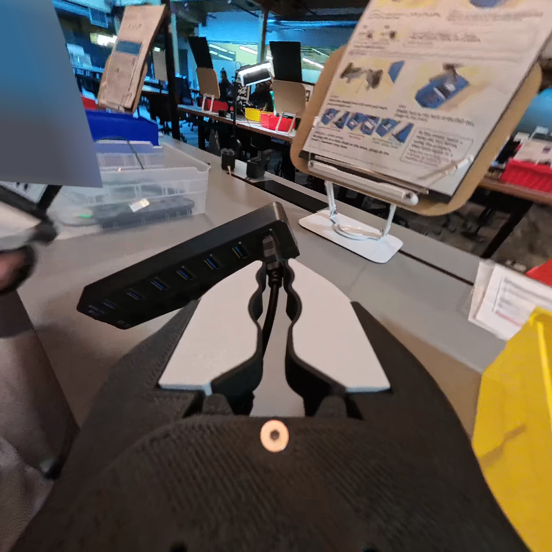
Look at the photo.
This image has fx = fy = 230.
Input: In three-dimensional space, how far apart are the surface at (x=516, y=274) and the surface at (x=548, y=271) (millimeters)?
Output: 2395 mm.
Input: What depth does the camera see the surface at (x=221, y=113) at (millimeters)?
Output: 2436 mm.
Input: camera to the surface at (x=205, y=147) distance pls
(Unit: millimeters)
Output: 3398 mm.
